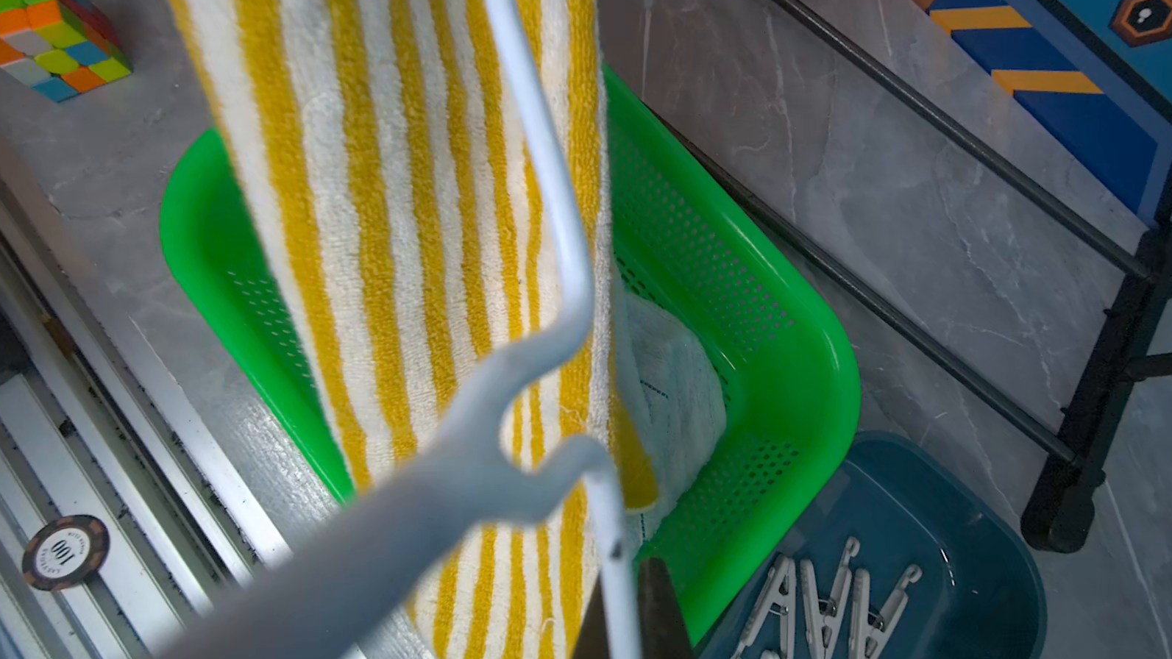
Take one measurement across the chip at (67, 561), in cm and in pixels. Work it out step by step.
Actual size ≈ 4.0 cm
Edge pixels: (55, 520), (74, 585)
Size in pixels = √((74 - 55)² + (585 - 520)²) = 68 px
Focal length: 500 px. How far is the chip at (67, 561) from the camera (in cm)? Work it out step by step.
Depth = focal length × actual size / size in pixels = 500 × 4.0 / 68 = 29.4 cm
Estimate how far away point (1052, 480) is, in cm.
38.8
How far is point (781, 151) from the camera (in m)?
0.445
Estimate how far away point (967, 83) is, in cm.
49.2
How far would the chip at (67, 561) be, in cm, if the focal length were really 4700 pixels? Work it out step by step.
Depth = focal length × actual size / size in pixels = 4700 × 4.0 / 68 = 276.5 cm
